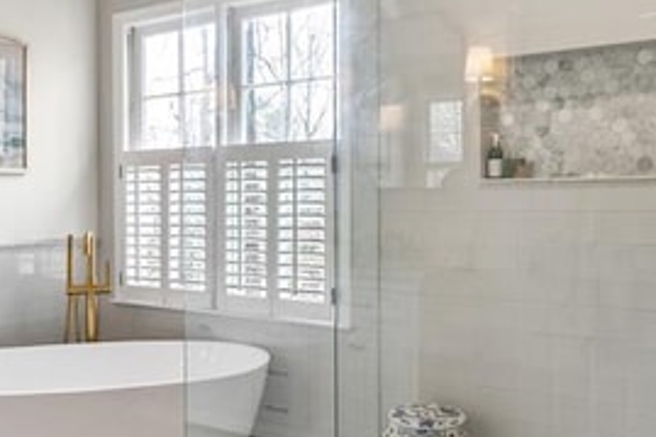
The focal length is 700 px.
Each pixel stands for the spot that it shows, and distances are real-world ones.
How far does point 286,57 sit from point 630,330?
148 cm

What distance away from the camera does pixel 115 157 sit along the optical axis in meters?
3.66

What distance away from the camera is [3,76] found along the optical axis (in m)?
3.26

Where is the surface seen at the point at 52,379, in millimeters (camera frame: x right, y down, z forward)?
(-1220, 712, 3107)

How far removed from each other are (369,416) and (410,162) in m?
0.92

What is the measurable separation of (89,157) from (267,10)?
1569 millimetres

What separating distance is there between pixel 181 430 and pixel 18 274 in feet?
4.54

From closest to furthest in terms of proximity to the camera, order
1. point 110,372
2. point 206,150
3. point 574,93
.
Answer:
point 574,93, point 206,150, point 110,372

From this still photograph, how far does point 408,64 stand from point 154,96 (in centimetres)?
159

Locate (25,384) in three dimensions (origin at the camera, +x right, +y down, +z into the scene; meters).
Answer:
(-1.32, 0.72, 3.06)

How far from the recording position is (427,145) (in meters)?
2.46

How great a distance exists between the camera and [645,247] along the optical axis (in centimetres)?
210

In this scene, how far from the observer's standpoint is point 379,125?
2.54 meters

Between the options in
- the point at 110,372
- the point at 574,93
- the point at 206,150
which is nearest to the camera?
the point at 574,93

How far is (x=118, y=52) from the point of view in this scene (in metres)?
3.65

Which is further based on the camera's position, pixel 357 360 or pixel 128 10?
pixel 128 10

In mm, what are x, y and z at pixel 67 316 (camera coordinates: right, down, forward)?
(-1291, 483, 3475)

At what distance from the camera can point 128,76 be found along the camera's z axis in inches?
144

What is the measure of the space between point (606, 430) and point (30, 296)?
2.63m

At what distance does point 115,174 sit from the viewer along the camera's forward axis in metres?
3.67

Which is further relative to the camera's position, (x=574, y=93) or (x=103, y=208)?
(x=103, y=208)

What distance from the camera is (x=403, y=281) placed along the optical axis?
2529 mm

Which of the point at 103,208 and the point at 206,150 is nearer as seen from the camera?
the point at 206,150
